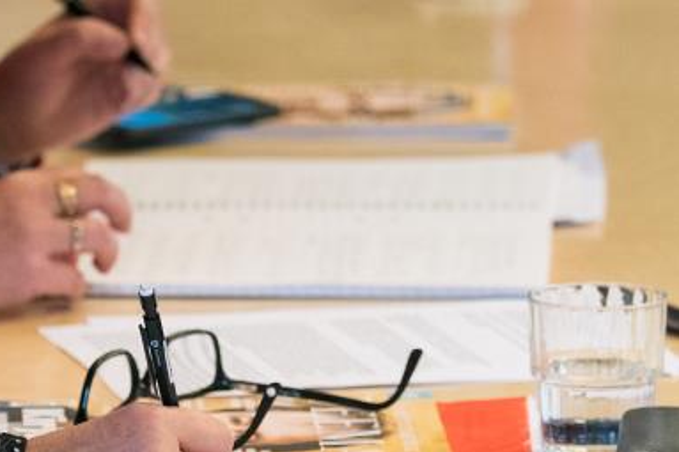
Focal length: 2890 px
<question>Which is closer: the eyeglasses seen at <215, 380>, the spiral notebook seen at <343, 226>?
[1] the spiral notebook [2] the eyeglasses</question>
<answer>2</answer>
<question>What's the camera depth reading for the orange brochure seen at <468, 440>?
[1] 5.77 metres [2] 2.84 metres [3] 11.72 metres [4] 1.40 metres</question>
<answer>4</answer>
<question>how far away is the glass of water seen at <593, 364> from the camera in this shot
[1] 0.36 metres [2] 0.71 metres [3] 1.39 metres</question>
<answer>3</answer>
